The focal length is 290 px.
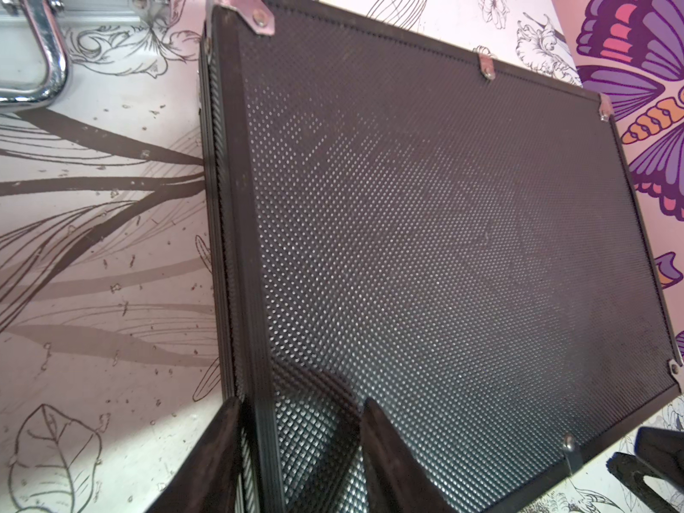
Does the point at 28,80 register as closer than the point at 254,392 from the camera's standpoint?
No

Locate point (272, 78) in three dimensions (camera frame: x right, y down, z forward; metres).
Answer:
(-0.026, -0.060, 0.100)

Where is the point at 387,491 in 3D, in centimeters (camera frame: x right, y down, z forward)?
(1.0, 5.1, 7.0)

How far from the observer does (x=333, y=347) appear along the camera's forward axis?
3.78 inches

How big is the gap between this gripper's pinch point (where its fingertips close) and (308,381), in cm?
1.4

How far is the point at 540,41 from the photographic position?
1.178 ft

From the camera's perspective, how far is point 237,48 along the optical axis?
94 mm

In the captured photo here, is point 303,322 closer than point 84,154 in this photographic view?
Yes

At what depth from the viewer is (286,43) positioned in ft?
0.345

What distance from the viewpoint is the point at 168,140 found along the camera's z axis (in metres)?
0.132

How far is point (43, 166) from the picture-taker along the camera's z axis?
0.341ft

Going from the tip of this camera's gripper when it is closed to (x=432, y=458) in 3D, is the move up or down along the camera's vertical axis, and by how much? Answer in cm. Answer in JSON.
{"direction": "down", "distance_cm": 1.9}

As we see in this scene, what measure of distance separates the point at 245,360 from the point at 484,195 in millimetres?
134

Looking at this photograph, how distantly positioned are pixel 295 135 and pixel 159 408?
0.395 feet

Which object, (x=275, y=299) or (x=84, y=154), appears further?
(x=84, y=154)

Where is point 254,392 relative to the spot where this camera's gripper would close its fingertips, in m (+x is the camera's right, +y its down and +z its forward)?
(-0.012, -0.013, -0.015)

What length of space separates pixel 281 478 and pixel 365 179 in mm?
97

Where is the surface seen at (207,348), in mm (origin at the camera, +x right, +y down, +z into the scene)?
(-64, 41, 129)

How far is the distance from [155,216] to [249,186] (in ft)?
0.223

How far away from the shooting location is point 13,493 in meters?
0.088

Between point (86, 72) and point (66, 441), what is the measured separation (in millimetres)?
149

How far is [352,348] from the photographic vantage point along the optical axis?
0.326 ft

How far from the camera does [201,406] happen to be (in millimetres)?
124

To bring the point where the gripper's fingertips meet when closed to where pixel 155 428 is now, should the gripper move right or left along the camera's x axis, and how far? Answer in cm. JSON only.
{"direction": "left", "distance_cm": 6.6}

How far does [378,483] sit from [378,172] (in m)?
0.097
